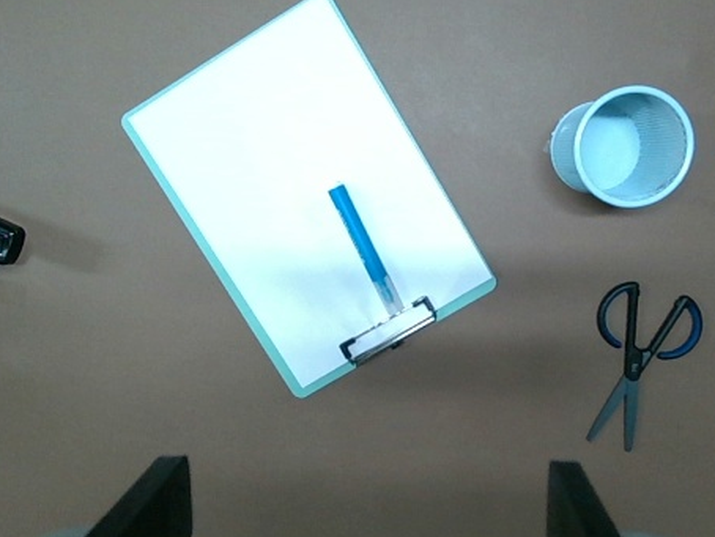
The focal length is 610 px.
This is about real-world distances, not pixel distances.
Euclidean point [572, 84]–point [534, 512] ... 41.0 centimetres.
camera-to-point [580, 372] distance ... 56.2 centimetres.
point [446, 48] distance from point [501, 133] ... 9.0 centimetres.
